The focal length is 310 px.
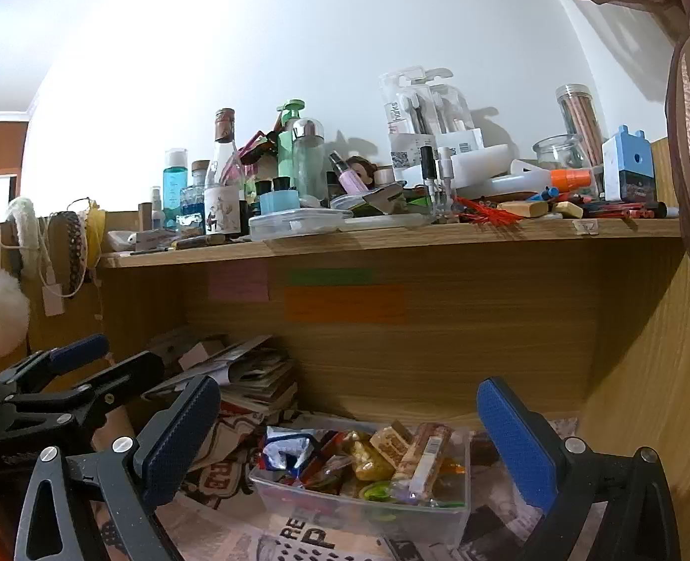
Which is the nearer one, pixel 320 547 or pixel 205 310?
pixel 320 547

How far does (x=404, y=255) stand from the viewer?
446 mm

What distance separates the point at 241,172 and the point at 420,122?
0.778 ft

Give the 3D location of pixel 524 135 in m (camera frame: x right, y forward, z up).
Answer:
(0.268, 0.369, 0.221)

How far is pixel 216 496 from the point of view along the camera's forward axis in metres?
0.33

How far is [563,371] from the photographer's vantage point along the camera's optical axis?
0.38 m

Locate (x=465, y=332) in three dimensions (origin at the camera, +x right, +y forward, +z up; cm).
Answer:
(18.1, 43.3, -7.7)

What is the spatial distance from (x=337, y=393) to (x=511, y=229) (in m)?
0.42

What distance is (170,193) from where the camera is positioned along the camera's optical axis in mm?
430

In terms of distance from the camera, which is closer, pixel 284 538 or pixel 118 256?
pixel 284 538

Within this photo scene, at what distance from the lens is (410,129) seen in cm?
36.7

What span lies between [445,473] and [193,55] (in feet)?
3.15

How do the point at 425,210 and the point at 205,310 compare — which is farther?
the point at 205,310

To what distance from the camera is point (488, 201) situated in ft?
0.81

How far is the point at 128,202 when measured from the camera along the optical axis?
2.210ft

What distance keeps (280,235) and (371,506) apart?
0.915 feet

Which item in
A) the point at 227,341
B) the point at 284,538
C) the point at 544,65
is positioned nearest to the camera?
the point at 284,538

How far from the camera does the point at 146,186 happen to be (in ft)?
2.09

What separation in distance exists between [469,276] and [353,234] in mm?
250

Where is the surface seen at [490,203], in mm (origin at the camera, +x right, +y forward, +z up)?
(128, 244, 69)

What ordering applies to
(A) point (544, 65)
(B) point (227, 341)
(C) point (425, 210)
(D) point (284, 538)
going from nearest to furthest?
1. (C) point (425, 210)
2. (D) point (284, 538)
3. (A) point (544, 65)
4. (B) point (227, 341)

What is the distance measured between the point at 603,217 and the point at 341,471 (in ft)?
1.30

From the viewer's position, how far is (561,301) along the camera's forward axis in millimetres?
373
